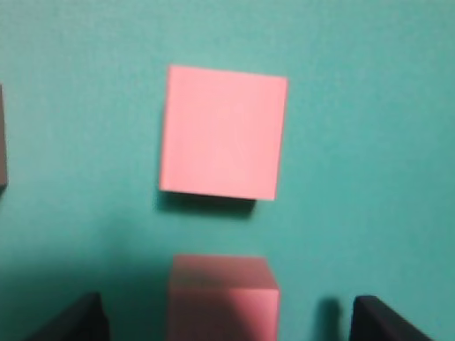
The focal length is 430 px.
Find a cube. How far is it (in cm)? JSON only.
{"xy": [224, 297], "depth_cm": 11.3}
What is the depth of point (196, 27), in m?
0.127
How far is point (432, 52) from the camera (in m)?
0.134
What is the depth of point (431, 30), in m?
0.133
